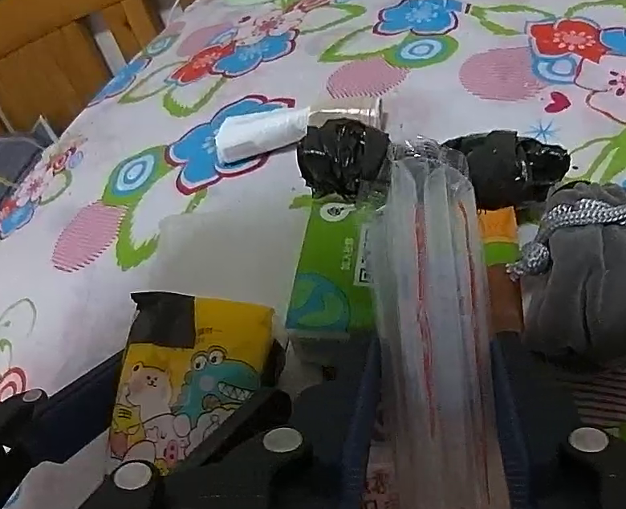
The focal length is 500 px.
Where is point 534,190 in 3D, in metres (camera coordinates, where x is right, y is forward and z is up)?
(0.077, 0.159, 0.022)

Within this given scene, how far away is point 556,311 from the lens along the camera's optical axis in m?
0.119

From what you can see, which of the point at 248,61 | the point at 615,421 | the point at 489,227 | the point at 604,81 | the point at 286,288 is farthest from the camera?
the point at 248,61

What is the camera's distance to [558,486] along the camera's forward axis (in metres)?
0.066

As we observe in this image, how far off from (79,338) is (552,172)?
22.6 cm

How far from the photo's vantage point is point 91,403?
0.137m

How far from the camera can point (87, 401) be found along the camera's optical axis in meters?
0.136

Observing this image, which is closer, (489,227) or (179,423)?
(179,423)

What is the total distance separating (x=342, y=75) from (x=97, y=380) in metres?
0.241

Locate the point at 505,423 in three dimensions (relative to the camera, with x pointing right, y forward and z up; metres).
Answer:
(0.037, 0.091, -0.035)

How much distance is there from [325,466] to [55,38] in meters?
0.945

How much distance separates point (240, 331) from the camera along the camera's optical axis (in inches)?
5.64

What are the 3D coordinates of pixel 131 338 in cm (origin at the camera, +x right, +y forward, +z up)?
(-5.8, 14.8, -2.6)

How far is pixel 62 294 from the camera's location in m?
0.253

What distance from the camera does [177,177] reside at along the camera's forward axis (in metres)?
0.287

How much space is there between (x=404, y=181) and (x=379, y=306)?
0.034m

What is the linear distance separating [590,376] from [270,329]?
0.100 meters

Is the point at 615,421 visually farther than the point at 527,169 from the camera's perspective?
No

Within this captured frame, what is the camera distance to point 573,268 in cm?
11.9

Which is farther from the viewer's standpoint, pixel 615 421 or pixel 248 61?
pixel 248 61

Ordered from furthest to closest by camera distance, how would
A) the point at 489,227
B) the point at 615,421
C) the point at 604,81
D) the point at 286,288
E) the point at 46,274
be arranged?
1. the point at 46,274
2. the point at 604,81
3. the point at 286,288
4. the point at 489,227
5. the point at 615,421

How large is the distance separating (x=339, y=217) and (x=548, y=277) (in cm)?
7.2

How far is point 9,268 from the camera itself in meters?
0.293
